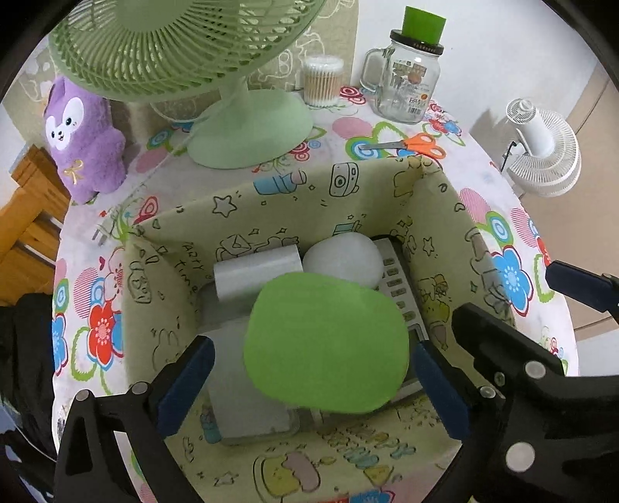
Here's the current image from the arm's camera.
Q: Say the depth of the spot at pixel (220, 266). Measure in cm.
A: approximately 14.2 cm
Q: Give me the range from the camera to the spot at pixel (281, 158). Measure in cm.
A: approximately 24.9 cm
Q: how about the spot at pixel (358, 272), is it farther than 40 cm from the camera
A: no
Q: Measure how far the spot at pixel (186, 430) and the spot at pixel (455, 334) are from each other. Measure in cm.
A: approximately 14.3 cm
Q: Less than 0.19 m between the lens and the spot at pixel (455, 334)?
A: yes
